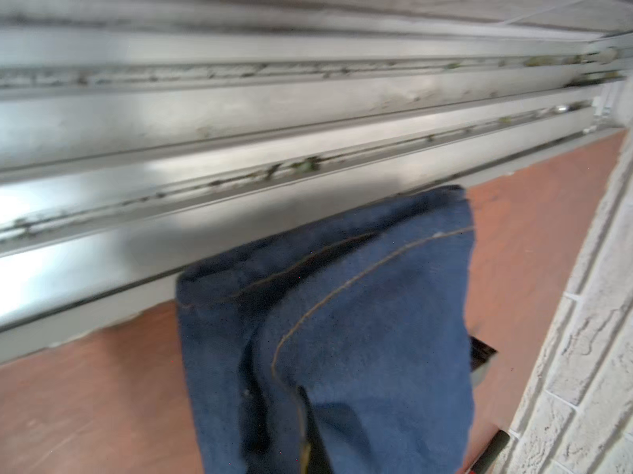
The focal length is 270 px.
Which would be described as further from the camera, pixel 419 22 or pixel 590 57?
pixel 590 57

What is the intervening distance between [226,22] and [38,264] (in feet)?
0.371

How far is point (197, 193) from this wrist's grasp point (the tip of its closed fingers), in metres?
0.081

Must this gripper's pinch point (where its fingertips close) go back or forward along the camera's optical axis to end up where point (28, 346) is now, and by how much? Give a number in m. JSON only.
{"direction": "back", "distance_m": 0.025}

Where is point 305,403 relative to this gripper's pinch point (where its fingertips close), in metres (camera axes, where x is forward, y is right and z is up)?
(-0.012, 0.007, 0.006)

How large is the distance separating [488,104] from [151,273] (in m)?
0.243

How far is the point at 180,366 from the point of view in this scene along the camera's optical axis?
3.67 inches

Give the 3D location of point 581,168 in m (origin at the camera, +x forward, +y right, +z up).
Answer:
(0.305, 0.268, 0.065)

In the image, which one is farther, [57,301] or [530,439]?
[530,439]

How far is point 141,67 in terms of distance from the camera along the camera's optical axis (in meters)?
0.103

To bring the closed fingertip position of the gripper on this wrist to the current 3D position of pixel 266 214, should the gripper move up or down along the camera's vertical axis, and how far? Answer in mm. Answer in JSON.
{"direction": "up", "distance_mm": 63}

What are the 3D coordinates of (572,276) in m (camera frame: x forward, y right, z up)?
(0.440, 0.379, -0.056)

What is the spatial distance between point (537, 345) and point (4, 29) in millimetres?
633

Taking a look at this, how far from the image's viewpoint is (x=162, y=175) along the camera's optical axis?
3.66 inches

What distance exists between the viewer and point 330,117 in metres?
0.159

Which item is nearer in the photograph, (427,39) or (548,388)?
(427,39)

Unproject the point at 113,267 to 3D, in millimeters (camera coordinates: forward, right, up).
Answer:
(86, -72, -10)

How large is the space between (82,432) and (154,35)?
13.8cm

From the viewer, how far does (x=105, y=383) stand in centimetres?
7.8

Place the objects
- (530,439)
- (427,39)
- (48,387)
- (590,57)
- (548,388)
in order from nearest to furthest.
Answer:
(48,387)
(427,39)
(590,57)
(548,388)
(530,439)

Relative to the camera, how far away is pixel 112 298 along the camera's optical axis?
0.086 metres

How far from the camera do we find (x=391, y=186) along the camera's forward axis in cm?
16.3

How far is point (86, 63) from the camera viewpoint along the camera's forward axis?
9.2 centimetres

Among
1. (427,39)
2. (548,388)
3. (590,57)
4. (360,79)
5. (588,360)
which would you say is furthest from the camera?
(548,388)

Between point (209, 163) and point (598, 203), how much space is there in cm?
50.0

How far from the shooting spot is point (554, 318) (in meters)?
0.472

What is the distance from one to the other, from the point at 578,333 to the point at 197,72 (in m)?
0.605
